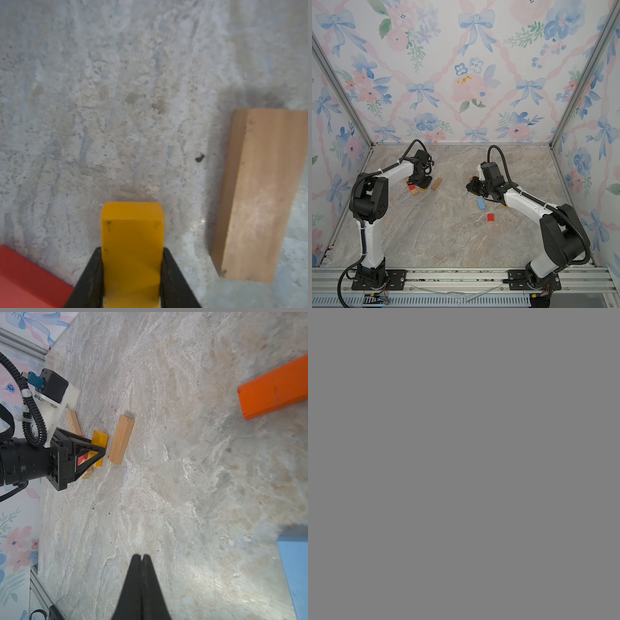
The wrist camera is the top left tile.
Q1. For alignment with the red block at (17, 277), how should the TCP move sideways and vertically in the tool frame? Give it in cm. Digits only. Positive means right and up.
A1. -6.3, -1.0

Q2. For alignment with the yellow block at (132, 230), how should the TCP move sideways and vertically in the tool frame? Give it in cm. Digits only. Use signs: + is right and up.
A2. 0.0, 2.8

Q3. what depth is the red block at (17, 277) at
Give it in cm. Digits only.
A3. 9.5

